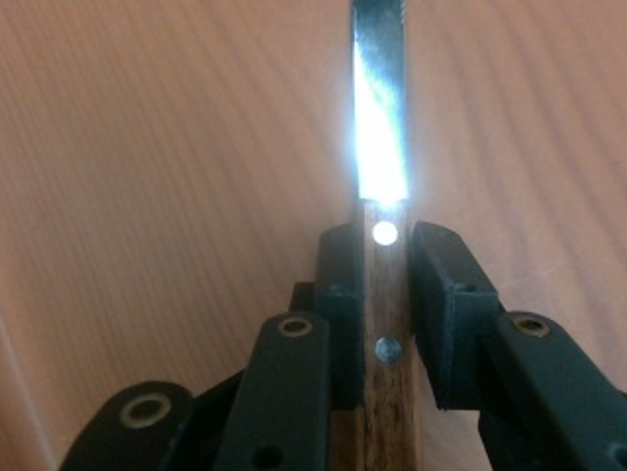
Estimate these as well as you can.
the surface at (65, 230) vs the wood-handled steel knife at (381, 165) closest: The wood-handled steel knife at (381, 165).
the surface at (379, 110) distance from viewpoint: 10 cm.
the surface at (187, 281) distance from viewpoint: 12 cm.
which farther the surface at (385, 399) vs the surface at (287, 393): The surface at (385, 399).
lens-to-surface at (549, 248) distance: 11 cm.
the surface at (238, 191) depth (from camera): 12 cm.
